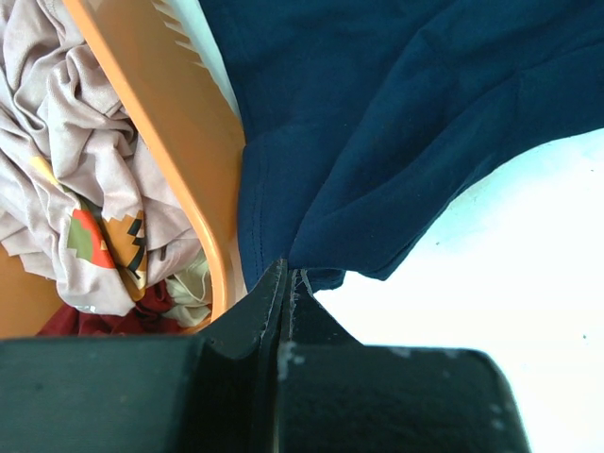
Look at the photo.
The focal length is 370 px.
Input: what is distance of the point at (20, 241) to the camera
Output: Around 35.3 cm.
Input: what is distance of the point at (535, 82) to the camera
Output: Around 24.3 cm.
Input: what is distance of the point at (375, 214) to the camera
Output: Around 18.8 cm.
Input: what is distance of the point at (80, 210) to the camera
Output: Around 25.8 cm.
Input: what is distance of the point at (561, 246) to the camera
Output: Around 28.7 cm.
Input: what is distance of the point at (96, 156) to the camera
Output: Around 24.0 cm.
